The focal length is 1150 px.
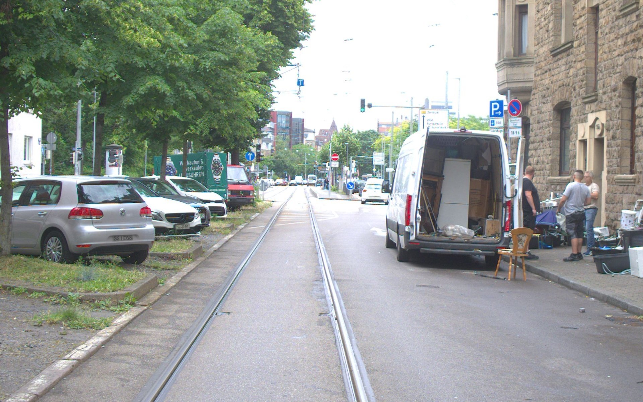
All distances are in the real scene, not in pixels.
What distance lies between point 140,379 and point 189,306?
502cm

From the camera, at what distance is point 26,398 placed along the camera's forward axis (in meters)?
7.70

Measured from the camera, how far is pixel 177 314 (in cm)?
1289

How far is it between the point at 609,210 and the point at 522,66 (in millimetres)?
9190

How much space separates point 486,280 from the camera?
1884cm

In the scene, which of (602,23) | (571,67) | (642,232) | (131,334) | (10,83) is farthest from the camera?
(571,67)

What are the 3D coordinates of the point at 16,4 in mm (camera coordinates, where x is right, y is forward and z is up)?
(-4039, 15318, 2553)

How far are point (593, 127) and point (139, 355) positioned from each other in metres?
19.0

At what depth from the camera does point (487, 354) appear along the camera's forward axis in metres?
10.5

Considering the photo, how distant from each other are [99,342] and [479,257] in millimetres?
11725

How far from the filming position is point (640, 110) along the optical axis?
78.1ft

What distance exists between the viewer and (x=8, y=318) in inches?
450

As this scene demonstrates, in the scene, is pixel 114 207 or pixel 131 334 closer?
pixel 131 334

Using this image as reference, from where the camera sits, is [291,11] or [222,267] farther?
[291,11]

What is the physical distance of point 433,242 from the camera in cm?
2078

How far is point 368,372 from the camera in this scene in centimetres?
935

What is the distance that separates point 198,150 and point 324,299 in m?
26.7

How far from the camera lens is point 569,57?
3070 cm

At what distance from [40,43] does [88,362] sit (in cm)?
737

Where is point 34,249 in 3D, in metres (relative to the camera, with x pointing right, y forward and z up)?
(-4.63, 18.64, -0.85)

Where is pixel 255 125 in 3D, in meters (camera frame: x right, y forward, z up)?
(-2.25, 40.12, 2.49)

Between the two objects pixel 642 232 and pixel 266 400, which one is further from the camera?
pixel 642 232

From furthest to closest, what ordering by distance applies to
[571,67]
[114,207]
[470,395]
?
1. [571,67]
2. [114,207]
3. [470,395]
